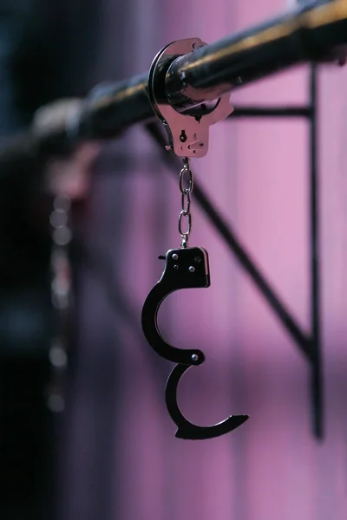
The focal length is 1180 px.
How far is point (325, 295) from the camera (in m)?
1.337
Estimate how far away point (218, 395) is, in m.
1.641
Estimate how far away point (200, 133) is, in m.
0.984
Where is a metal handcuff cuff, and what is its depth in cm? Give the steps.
Location: (183, 256)
Edges: (180, 42), (183, 437)
Apparent span = √((183 - 180)² + (437 - 42)²) = 395 px
True span ≈ 32.9 cm
Distance = focal length × true span / apparent span = 1180 × 32.9 / 395 = 98.3 cm
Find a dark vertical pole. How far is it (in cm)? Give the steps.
Location: (315, 262)
Edges: (312, 64), (317, 436)
Apparent span = √((317 - 312)² + (436 - 64)²) = 372 px
True span ≈ 42.1 cm
Distance = focal length × true span / apparent span = 1180 × 42.1 / 372 = 133.5 cm
